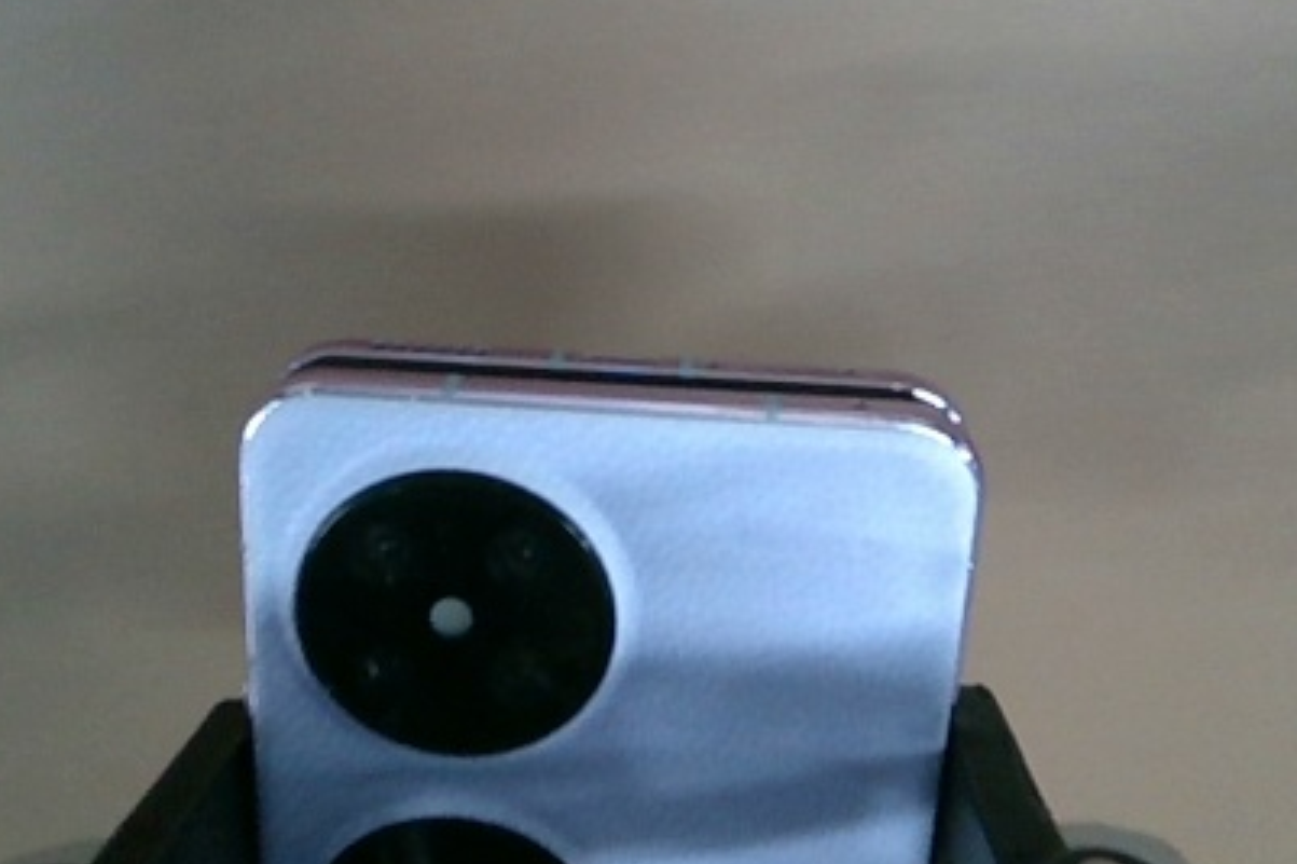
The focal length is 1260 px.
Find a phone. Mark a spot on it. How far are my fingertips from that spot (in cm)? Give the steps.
Where the fingertips would meet: at (604, 726), depth ≈ 16.4 cm
Phone: at (603, 629), depth ≈ 12.7 cm
Ahead = object depth - fingertip depth = 12.7 - 16.4 = -3.7 cm
Right of the fingertips ≈ 0.2 cm
Down from the fingertips ≈ -2.3 cm
Distance = √(ahead² + right² + down²) = √((-3.7)² + 0.2² + (-2.3)²) = 4.4 cm
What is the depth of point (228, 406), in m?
0.235
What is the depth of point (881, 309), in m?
0.232
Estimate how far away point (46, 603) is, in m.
0.251
